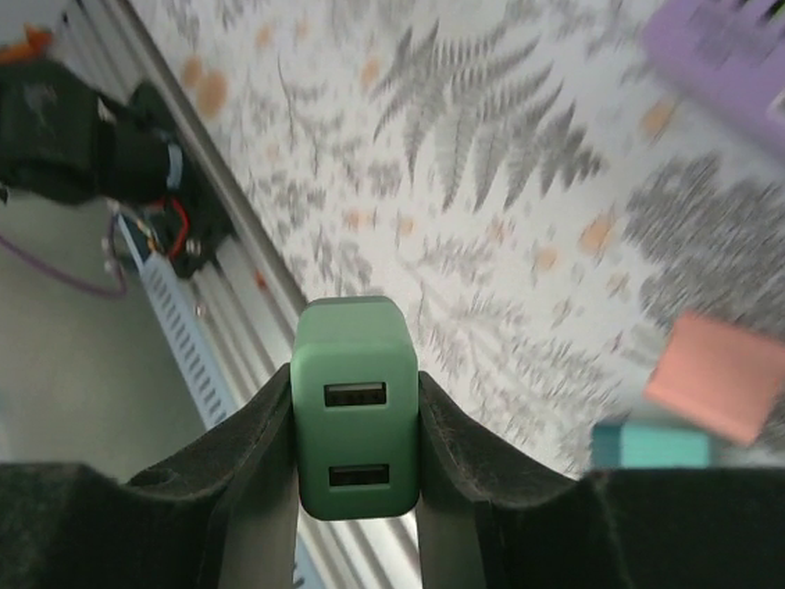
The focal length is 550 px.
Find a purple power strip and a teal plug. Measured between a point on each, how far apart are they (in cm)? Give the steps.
Purple power strip: pixel (728, 36), depth ≈ 21.2 cm
Teal plug: pixel (354, 363), depth ≈ 10.7 cm
Gap in the image plane ≈ 18.6 cm
Depth gap = 21.2 − 10.7 = 10.5 cm
Straight-line distance = √(gap in the image plane² + depth gap²) = √(18.6² + 10.5²) = 21.4 cm
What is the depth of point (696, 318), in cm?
21.8
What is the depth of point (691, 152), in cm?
24.4
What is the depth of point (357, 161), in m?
0.358
